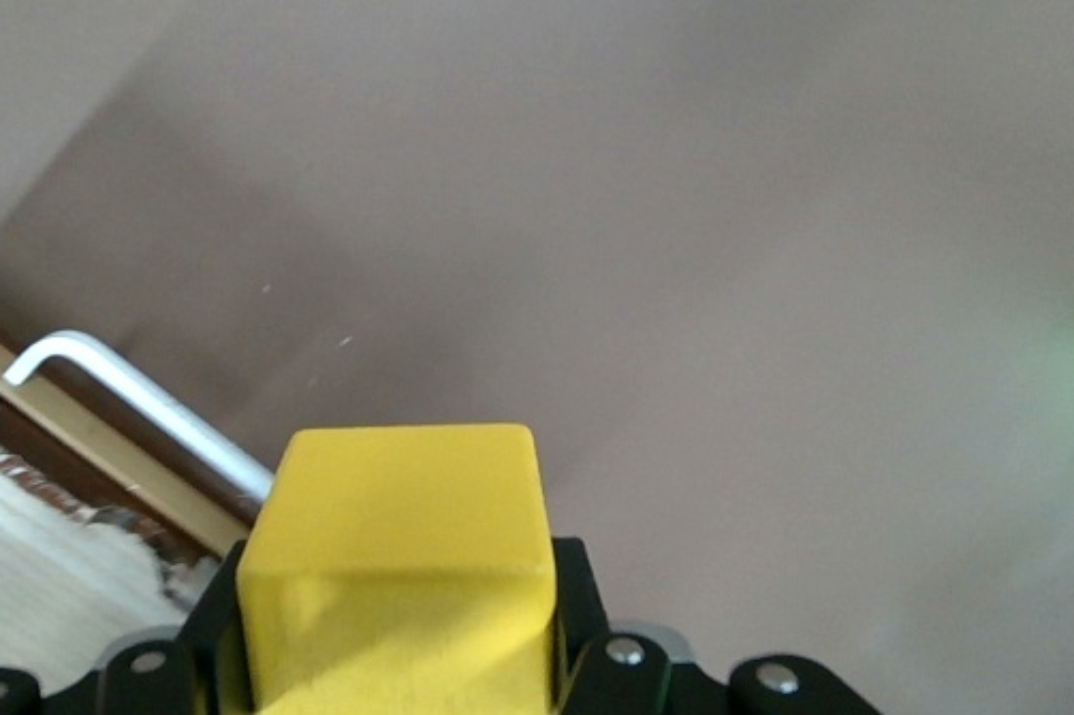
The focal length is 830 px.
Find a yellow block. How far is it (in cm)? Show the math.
Location: (398, 579)
Opposite edges: (242, 606), (554, 606)
Size in the image = 554 − 242 = 312 px
True size ≈ 4.8 cm
Depth = focal length × true size ÷ size in the image = 830 × 4.8 ÷ 312 = 12.8 cm
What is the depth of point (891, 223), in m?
0.502
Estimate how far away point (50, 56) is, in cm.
43.8
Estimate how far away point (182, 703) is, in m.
0.105
